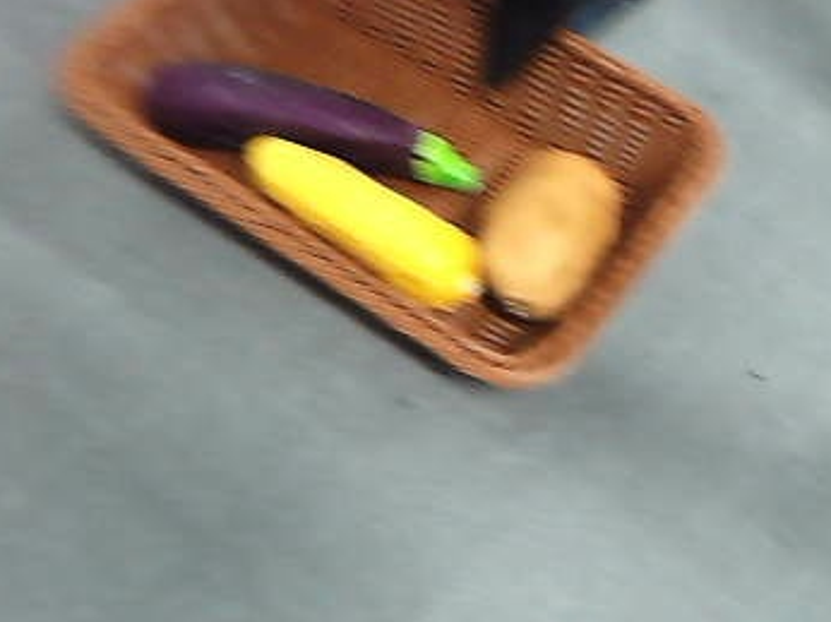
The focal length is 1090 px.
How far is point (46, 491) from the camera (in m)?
0.51
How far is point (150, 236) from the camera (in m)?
0.58
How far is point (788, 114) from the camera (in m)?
0.65
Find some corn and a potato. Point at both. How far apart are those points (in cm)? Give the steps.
Corn: at (428, 258), depth ≈ 52.7 cm
Potato: at (556, 217), depth ≈ 52.8 cm
Gap across the image ≈ 6.5 cm
Depth gap = 52.8 − 52.7 = 0.1 cm
Total distance = √(gap across the image² + depth gap²) = √(6.5² + 0.1²) = 6.5 cm
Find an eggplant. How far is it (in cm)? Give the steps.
Position in the image: (202, 104)
Opposite edges: (146, 93), (452, 145)
Span in the image = √((452 − 146)² + (145 − 93)²) = 310 px
True span ≈ 15.8 cm
Depth = focal length × true span ÷ span in the image = 1090 × 15.8 ÷ 310 = 55.6 cm
